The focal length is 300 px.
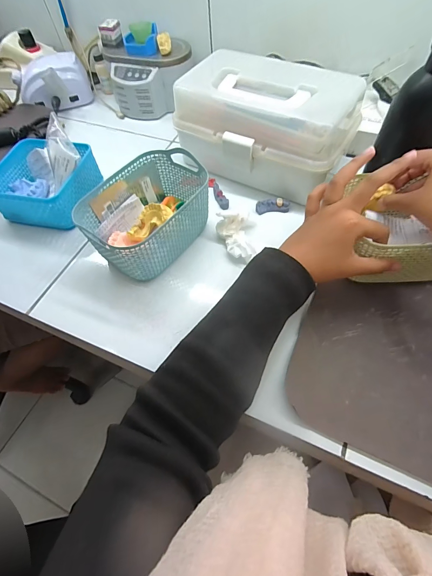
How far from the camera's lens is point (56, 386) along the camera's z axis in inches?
41.11

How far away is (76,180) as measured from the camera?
0.45m

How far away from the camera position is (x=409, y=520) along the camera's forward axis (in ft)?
1.11

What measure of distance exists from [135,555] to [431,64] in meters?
0.48

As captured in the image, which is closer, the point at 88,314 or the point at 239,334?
the point at 239,334

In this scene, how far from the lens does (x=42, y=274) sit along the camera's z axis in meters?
0.43

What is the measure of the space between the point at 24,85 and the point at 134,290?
1.842ft

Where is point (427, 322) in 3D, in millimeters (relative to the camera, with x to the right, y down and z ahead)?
(247, 40, 350)

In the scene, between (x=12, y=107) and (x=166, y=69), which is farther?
(x=12, y=107)

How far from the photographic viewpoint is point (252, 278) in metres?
0.30

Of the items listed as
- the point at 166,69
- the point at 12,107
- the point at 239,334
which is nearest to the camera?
the point at 239,334

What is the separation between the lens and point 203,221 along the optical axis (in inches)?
17.10

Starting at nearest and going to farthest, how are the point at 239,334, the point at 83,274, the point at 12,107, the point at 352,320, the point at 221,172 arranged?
the point at 239,334, the point at 352,320, the point at 83,274, the point at 221,172, the point at 12,107

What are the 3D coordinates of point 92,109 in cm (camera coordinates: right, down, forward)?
(-26.6, -38.5, 64.8)

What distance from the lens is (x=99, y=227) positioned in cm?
40.9

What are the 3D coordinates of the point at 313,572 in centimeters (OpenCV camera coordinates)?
(5.9, 17.2, 18.2)

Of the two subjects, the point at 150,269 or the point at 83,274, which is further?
the point at 83,274

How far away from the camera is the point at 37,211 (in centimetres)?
43.8

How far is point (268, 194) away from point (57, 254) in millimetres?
335

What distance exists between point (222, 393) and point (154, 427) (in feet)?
0.21

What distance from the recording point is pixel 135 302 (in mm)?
391

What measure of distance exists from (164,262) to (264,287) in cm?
15.9

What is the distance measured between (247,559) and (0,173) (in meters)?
0.55
